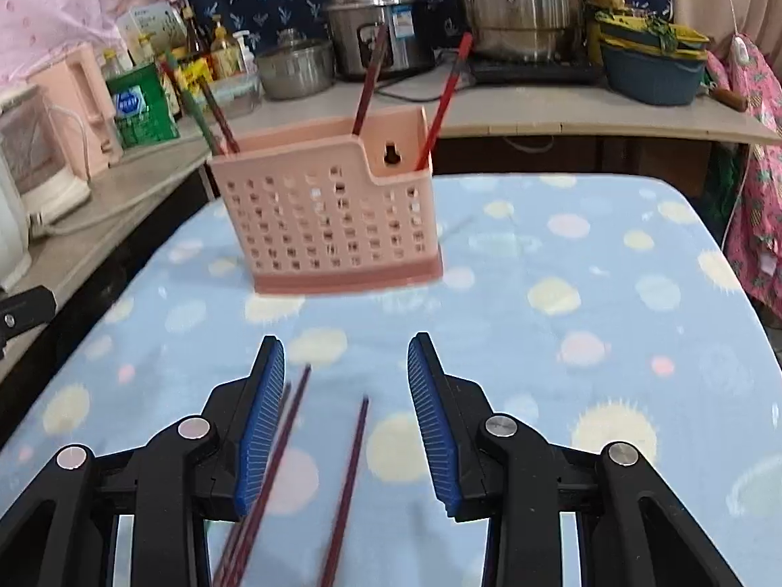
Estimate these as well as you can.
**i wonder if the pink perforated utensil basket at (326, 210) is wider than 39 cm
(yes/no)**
no

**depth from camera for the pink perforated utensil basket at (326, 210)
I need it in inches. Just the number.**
13.5

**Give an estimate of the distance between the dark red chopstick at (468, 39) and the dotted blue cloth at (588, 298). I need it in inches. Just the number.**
9.4

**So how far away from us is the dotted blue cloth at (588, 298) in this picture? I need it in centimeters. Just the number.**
30.8

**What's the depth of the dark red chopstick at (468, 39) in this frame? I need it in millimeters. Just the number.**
311

